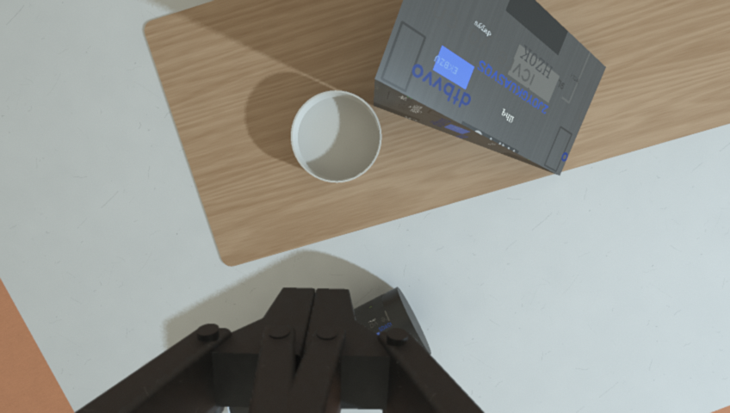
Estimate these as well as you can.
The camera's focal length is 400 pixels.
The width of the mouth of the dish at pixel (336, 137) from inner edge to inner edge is 2.8 inches.
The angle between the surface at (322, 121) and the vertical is 90 degrees.
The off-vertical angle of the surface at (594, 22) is 90 degrees.
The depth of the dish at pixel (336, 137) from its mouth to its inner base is 0.8 inches.
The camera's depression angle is 83 degrees.
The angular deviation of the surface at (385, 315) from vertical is 43 degrees.
